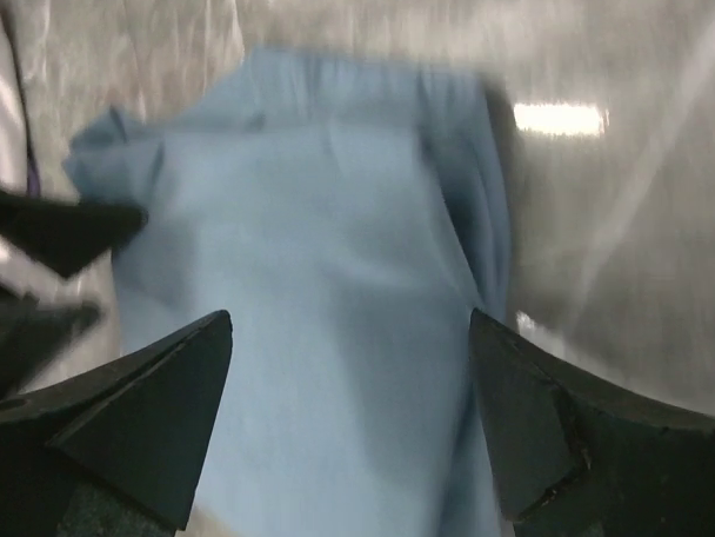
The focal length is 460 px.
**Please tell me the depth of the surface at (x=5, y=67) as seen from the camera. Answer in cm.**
approx. 36.9 cm

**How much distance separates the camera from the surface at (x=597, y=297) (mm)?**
approx. 137 mm

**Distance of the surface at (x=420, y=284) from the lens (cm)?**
approx. 15.7 cm

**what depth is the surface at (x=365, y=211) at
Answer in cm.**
approx. 16.3 cm

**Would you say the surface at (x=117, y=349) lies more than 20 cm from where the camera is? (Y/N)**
Y

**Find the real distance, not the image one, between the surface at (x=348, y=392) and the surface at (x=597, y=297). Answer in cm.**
approx. 9.8 cm

